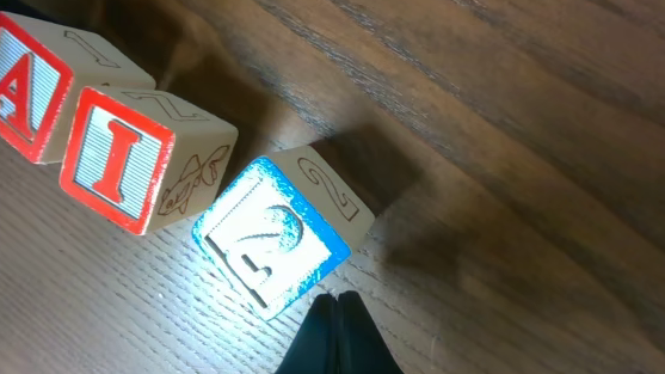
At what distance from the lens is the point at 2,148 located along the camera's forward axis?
0.148 metres

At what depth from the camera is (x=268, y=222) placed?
0.285 ft

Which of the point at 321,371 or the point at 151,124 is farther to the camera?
the point at 151,124

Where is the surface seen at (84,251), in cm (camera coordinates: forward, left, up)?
(14.5, 9.3, -2.4)

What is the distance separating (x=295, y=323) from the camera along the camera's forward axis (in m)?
0.125

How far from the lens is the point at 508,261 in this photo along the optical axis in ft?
0.339

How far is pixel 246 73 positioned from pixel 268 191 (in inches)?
1.85

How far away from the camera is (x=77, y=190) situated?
0.332ft

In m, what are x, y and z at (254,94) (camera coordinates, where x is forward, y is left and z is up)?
(0.115, 0.023, 0.027)

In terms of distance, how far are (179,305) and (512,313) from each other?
108 millimetres

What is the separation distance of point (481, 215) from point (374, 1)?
64mm

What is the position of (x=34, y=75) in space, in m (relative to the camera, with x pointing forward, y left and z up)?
(0.099, 0.078, 0.029)

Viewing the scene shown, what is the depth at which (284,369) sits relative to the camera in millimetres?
63

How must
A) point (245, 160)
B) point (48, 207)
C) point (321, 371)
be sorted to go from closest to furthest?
point (321, 371) < point (245, 160) < point (48, 207)

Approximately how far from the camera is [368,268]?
115mm

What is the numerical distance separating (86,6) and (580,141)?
0.505ft

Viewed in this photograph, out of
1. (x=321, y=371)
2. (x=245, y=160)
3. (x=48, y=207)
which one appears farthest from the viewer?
(x=48, y=207)

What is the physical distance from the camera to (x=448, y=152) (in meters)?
0.103

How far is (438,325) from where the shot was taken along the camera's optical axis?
0.111 m

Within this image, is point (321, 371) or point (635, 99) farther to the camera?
point (635, 99)

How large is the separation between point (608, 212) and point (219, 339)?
0.404 feet

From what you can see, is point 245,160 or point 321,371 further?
point 245,160

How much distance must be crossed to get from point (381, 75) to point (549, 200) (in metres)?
0.054
